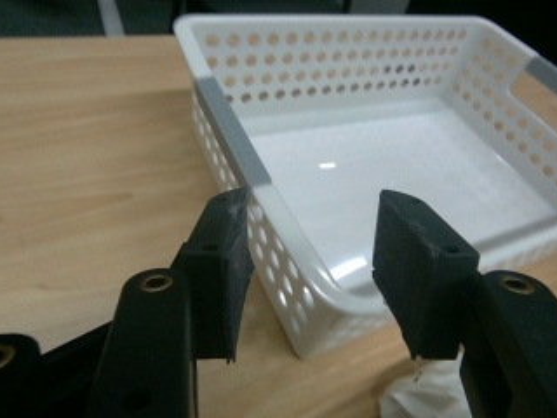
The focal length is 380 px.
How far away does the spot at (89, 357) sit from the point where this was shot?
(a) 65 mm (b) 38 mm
a

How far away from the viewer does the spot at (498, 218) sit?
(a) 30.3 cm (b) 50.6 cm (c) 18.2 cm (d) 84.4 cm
a

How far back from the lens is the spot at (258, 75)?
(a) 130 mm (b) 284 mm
b

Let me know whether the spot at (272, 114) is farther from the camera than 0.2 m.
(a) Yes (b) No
a

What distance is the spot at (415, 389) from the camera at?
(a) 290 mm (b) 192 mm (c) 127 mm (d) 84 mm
b

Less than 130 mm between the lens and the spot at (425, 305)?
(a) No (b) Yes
b

